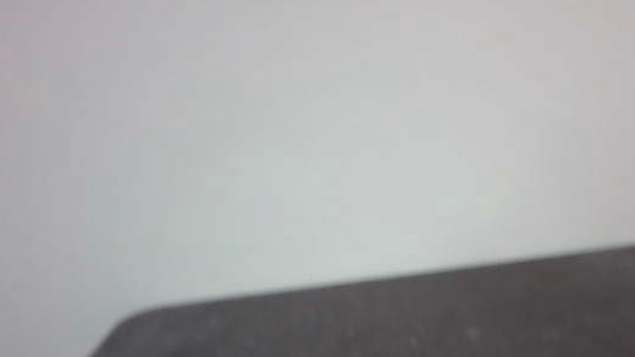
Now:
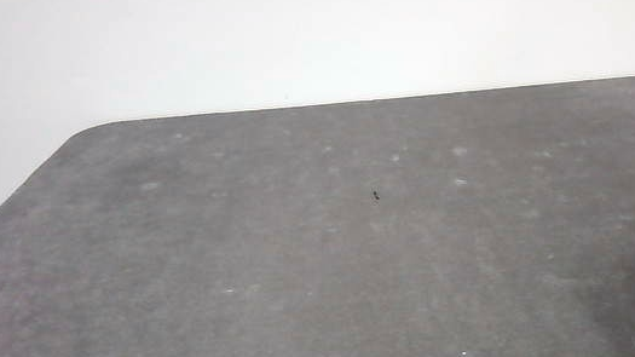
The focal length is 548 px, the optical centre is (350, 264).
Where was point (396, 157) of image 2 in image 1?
[413, 342]
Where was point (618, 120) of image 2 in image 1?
[619, 296]
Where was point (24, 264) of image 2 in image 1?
out of view
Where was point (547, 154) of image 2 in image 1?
[554, 335]
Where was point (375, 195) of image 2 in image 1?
out of view
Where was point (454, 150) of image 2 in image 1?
[467, 333]
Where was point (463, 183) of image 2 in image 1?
out of view
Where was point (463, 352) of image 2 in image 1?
out of view
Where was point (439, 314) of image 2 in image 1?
out of view
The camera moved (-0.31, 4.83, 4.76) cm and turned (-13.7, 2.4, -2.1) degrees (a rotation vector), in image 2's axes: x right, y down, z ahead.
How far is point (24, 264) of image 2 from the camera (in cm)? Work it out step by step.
Match in image 1: out of view, so can't triangulate
Depth by eye ~ 41.1 cm
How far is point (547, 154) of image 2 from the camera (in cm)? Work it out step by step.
Match in image 1: (554, 335)
Lens distortion: small
Corrected for the turn = (554, 335) rotated by (13.7, -2.4, 2.1) degrees = (527, 210)
Disparity in y = 210 - 154 = 56 px
Pixels from centre = 210 - 264 = -54 px
Depth = (focal length * move down - pixels from centre * move ahead) / disparity = (548 * 4.83 - (-54) * 4.76) / 56 = (2646.84 - (-257.04)) / 56 = 2903.88 / 56 = 51.9 cm
